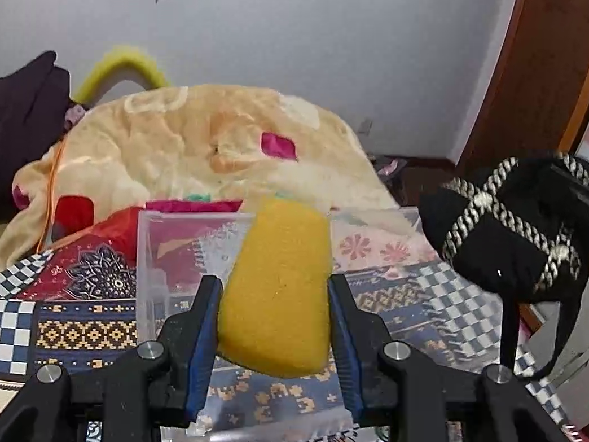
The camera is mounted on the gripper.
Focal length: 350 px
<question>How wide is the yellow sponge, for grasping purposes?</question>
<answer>1.3 inches wide.</answer>
